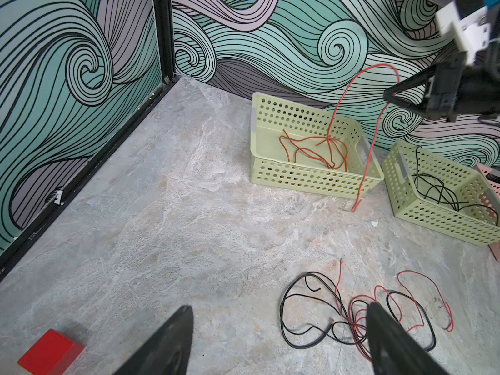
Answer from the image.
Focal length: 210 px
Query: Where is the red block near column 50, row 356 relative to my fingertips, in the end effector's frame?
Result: left 8.7 inches, down 5.4 inches, forward 2.3 inches
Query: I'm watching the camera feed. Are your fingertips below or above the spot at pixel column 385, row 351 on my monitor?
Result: above
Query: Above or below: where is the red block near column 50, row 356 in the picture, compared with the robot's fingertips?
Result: below
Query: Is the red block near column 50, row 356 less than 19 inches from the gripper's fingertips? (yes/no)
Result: yes
